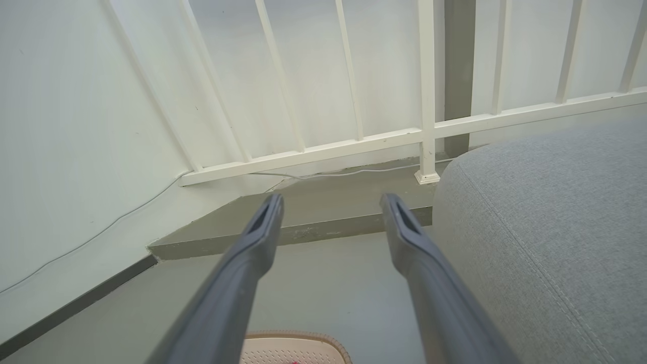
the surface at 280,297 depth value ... 64 centimeters
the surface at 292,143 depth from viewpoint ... 103 centimeters
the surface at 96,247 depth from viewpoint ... 76 centimeters
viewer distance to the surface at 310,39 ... 85 centimeters
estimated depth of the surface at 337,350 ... 38 centimeters
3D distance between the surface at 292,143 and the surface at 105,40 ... 66 centimeters
